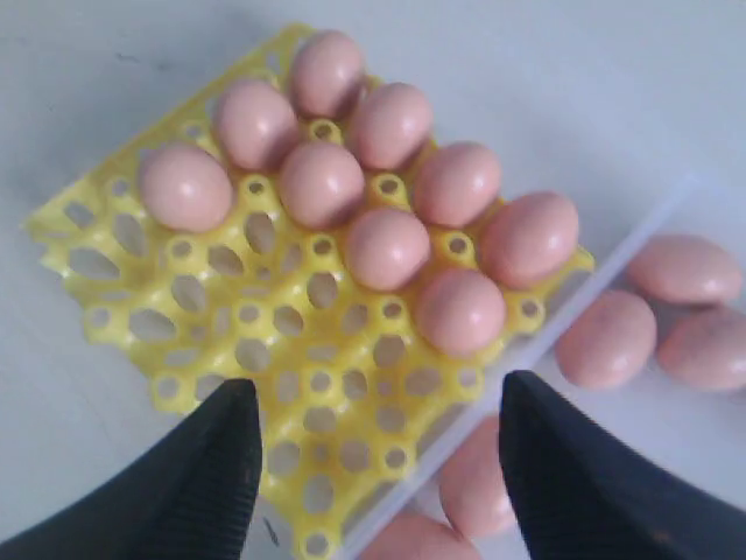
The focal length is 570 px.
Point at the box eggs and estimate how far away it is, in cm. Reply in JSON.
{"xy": [606, 338], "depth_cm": 27.8}
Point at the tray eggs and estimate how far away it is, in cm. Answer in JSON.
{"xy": [385, 247], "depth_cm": 26.2}
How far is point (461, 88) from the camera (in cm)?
37.7
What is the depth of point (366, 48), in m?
0.383
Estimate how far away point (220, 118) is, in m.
0.283
